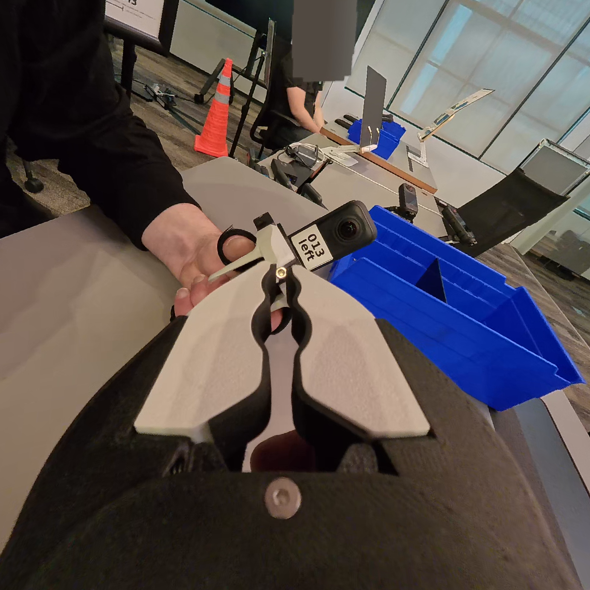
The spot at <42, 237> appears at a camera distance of 11.9 inches.
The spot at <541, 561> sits 2.0 inches from the camera.
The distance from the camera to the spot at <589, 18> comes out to 138.2 inches.
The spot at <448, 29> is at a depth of 150.0 inches.
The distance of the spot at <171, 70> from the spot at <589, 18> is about 201.1 inches.
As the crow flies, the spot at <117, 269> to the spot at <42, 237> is 3.2 inches.
